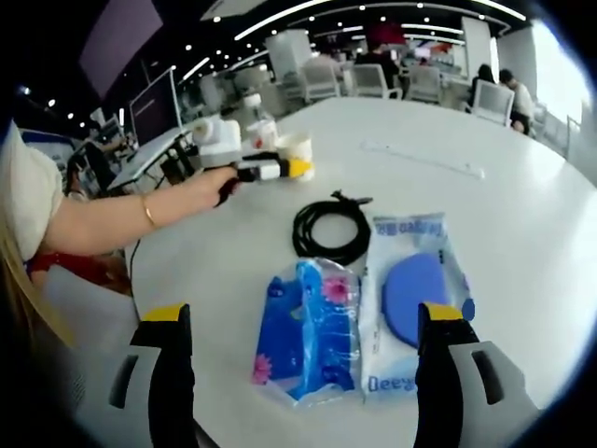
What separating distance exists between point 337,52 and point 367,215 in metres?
3.269

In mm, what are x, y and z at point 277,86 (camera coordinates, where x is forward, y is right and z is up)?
(3351, -507, 2732)

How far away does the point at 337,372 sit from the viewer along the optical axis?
13.3 centimetres

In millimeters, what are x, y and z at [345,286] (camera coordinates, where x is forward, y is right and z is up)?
(200, 46, -70)

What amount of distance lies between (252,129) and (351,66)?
7.445ft

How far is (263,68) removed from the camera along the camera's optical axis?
3985 mm

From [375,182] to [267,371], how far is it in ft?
1.041

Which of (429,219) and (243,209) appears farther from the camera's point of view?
(243,209)

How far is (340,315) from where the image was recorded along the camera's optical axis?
179 mm

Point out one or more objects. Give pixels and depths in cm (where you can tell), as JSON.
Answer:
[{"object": "blue tissue pack", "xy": [307, 331], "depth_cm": 14.4}, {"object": "long thin clear strip", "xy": [424, 158]}]

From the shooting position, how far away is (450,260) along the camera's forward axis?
7.04 inches

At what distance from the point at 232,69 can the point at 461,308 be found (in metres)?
6.001

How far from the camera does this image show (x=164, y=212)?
228 mm

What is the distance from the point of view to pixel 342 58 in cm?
228.1

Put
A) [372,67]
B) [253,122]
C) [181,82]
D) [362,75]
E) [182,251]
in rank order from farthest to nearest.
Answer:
[181,82] → [362,75] → [372,67] → [253,122] → [182,251]

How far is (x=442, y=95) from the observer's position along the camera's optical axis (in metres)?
1.722

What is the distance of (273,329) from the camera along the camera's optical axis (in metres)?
0.172

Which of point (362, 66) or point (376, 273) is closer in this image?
point (376, 273)
